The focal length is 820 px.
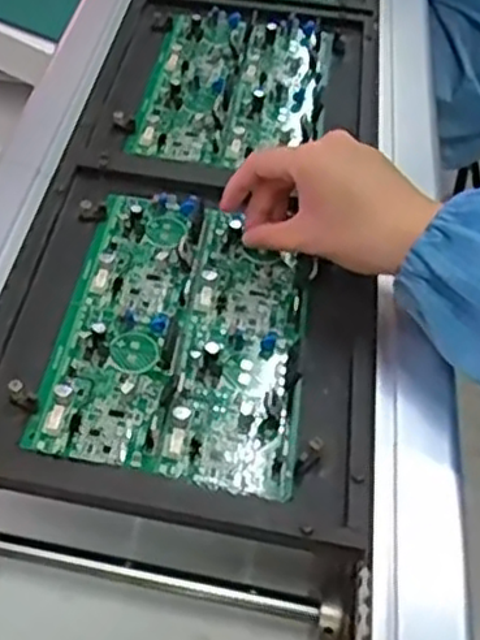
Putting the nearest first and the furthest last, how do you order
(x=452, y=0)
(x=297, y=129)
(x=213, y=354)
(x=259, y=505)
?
(x=259, y=505) → (x=213, y=354) → (x=297, y=129) → (x=452, y=0)

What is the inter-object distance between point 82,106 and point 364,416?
0.340m

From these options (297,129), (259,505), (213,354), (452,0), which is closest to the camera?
(259,505)

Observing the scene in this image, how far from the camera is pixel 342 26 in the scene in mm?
761

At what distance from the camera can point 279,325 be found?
53.0 cm

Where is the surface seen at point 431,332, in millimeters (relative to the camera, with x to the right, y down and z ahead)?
(112, 6, 500)

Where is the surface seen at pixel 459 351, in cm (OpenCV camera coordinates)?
(12.4, 1.7, 48.7)

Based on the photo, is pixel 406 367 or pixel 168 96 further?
pixel 168 96

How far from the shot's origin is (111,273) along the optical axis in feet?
1.773

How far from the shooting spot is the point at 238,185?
53.9 centimetres

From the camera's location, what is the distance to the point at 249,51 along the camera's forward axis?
2.372 feet

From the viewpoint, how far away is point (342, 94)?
0.701 meters

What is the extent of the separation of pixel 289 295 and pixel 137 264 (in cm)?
10.4

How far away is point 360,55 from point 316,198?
30.0 cm

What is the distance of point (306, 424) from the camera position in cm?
48.9

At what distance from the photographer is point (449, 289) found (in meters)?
0.473

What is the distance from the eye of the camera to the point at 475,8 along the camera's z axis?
110.9cm

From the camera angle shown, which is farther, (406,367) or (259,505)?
(406,367)

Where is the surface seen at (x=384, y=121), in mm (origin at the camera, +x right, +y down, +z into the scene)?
(121, -168, 697)

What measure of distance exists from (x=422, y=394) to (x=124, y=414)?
17.8 centimetres

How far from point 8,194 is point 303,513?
0.312 metres

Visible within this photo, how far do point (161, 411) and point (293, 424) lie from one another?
0.076m

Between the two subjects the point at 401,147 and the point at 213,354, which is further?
the point at 401,147
